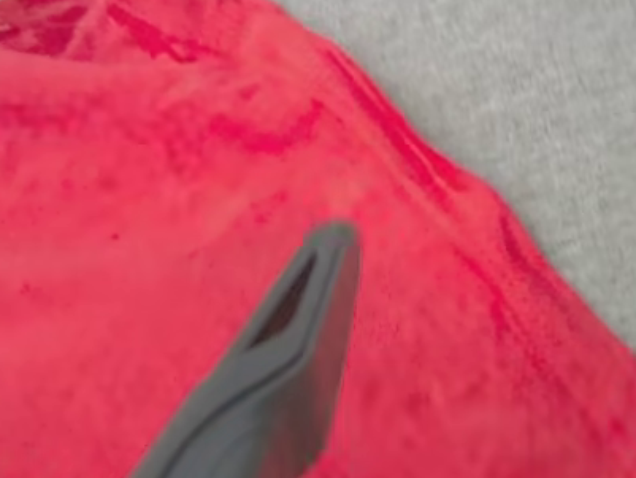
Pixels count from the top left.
Pixel <273, 234> and pixel <467, 431>: which of them is farther from the lens? Tell me briefly.
Farther: pixel <273, 234>
Q: distance between pixel <273, 180> and pixel <467, 431>? Answer in cm. Tell me briefly.
About 8.6 cm, straight-line.
Which one is closer to the lens, pixel <302, 427> or pixel <273, 180>, in this image? Tell me briefly.
Pixel <302, 427>, I think.
What distance separates pixel <479, 324> from the camera? Answer in cm. Answer in a sentence.
The camera is 16.2 cm from pixel <479, 324>.
Depth-wise, which is further back, pixel <194, 337> or pixel <10, 97>? Tell me briefly.
Looks like pixel <10, 97>.
What is the true 3D distance from pixel <302, 427> to pixel <10, 97>? Answer in cm. Tell me briefly.
Just about 19.8 cm.
